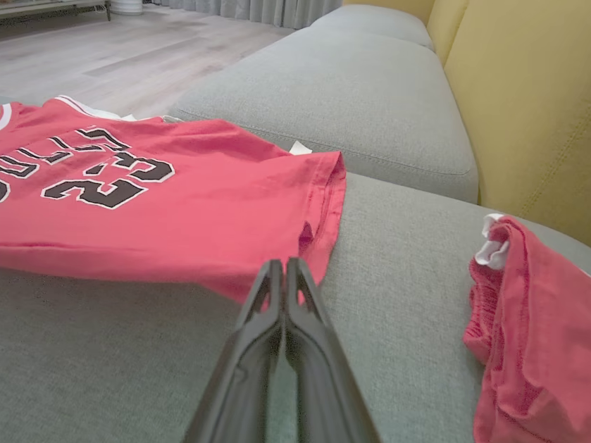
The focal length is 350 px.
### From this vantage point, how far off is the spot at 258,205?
27.5 centimeters, roughly.

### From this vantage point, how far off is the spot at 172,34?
250.4 centimeters, roughly.

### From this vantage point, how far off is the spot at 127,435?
15.1 centimeters, roughly.

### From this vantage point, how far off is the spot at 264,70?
72.8 centimeters, roughly.

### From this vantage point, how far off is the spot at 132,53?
202.2 centimeters, roughly.

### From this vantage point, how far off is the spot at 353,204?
34.0 centimeters, roughly.

